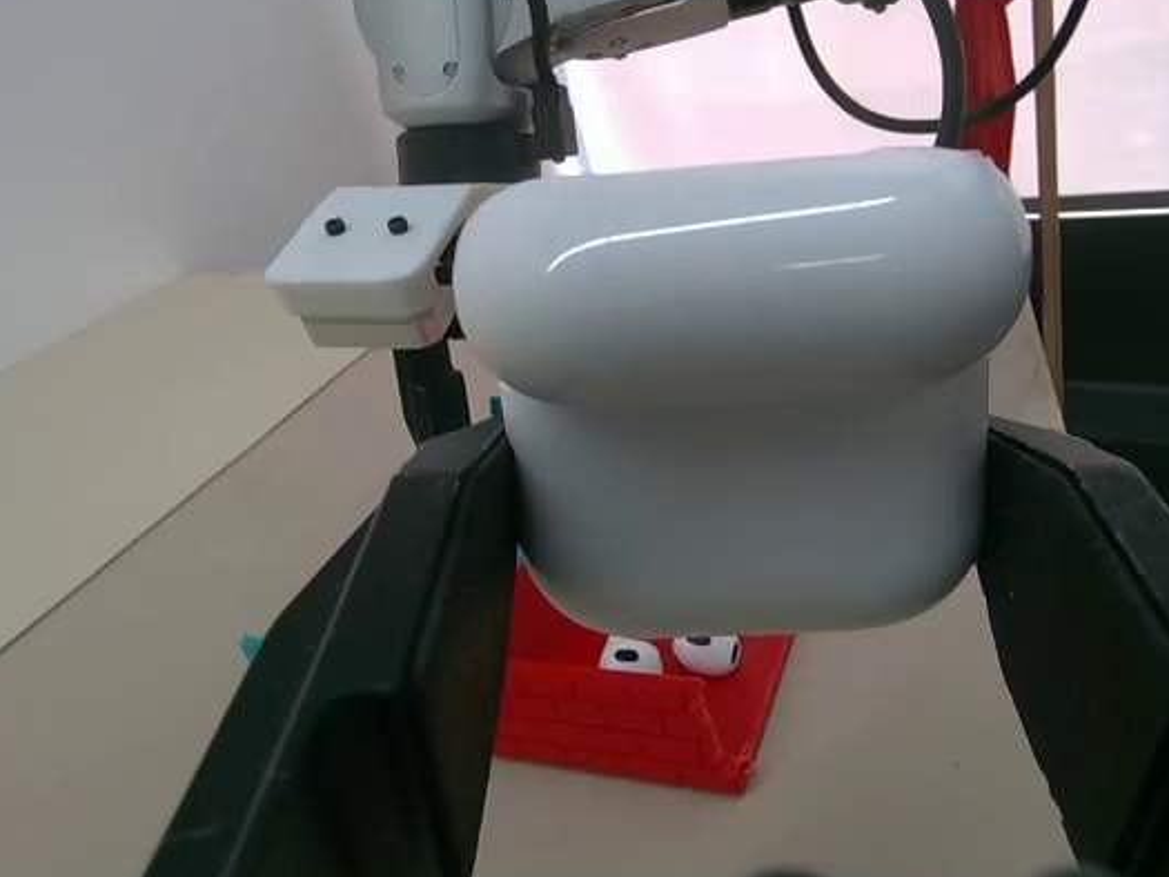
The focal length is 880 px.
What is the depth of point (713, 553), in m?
0.09
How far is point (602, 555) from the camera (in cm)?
9.1
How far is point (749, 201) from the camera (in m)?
0.07
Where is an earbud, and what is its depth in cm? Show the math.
Location: (713, 657)
Edge pixels: (675, 656), (740, 656)
Span in pixels = 740 − 675 = 65 px
True span ≈ 1.7 cm
Depth = focal length × true span ÷ span in pixels = 880 × 1.7 ÷ 65 = 23.0 cm
